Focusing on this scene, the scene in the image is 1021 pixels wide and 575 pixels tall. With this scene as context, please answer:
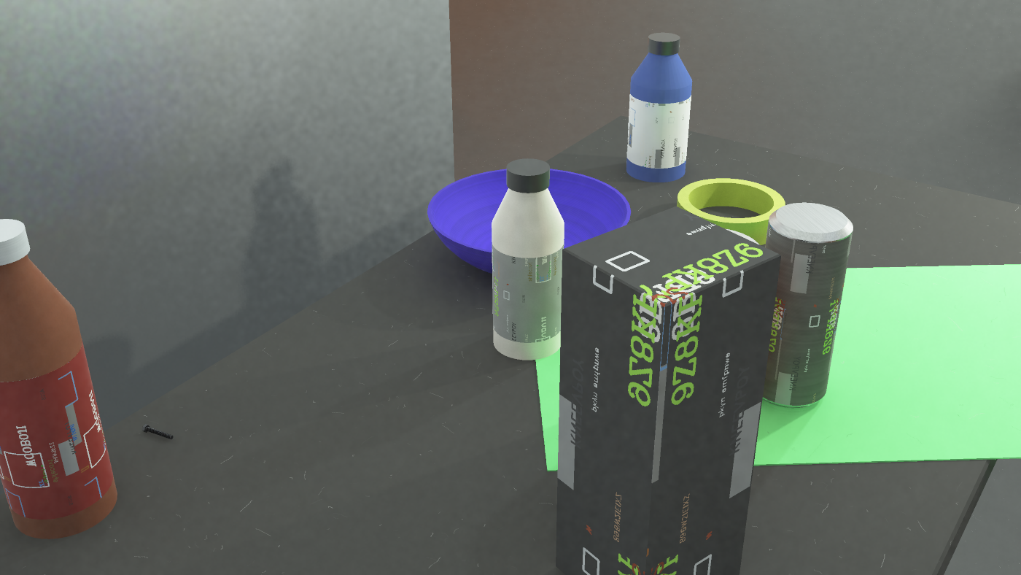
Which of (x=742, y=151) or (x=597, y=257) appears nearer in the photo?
(x=597, y=257)

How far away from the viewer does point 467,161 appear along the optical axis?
3.063 meters

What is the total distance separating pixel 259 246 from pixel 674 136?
17.80 inches

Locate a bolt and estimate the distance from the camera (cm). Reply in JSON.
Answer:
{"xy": [157, 432], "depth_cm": 73.4}

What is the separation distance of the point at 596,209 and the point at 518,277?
0.218 meters

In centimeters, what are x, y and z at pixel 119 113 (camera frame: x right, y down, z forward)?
(-34.7, -15.4, 98.2)

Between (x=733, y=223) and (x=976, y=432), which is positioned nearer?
(x=976, y=432)

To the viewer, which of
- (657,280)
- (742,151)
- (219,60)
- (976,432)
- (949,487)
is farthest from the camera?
(742,151)

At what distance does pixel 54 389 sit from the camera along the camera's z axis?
1.993 ft

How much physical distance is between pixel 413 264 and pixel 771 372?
33.4 cm

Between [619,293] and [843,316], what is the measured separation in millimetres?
419

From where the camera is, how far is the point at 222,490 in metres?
0.687

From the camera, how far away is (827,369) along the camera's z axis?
0.749m

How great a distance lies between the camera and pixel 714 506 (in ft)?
1.880

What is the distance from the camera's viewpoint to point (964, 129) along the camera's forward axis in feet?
10.682

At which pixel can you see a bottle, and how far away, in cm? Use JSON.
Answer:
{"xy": [659, 113], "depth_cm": 105.5}

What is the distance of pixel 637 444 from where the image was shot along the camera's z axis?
0.527 metres

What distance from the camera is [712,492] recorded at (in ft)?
1.859

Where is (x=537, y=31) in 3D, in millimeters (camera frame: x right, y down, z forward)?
(100, -957, 4137)
